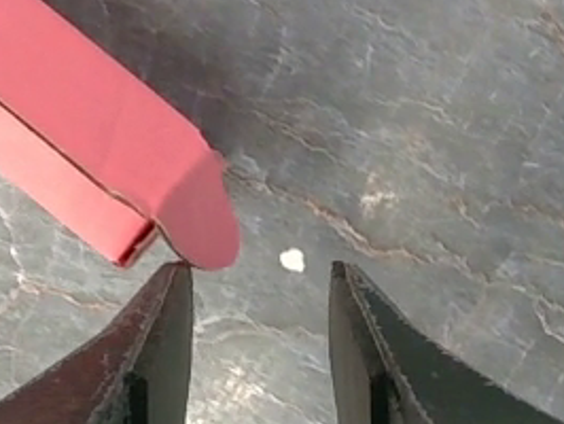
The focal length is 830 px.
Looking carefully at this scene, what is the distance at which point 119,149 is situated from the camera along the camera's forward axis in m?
0.141

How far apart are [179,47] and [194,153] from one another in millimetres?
87

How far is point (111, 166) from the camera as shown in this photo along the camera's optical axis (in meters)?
0.139

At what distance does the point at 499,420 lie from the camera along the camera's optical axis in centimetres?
8.2

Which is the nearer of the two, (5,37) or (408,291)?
(5,37)

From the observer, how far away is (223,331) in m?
0.241

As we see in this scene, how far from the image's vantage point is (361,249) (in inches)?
9.31

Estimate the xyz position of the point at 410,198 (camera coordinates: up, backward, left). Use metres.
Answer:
(0.004, -0.234, -0.036)

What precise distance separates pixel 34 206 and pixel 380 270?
10.0 centimetres

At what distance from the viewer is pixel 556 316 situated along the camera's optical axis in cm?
24.0

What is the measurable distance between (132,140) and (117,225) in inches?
0.59

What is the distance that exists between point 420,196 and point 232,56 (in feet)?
0.215

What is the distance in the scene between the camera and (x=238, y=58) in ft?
0.744

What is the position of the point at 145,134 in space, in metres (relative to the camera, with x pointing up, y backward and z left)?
(0.014, -0.144, 0.024)

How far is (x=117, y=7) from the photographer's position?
22.4 centimetres

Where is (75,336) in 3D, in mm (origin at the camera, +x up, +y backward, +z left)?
(-36, -242, 60)

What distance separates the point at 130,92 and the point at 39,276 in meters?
0.108

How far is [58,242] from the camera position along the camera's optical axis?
23.7cm

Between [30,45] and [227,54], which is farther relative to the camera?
[227,54]
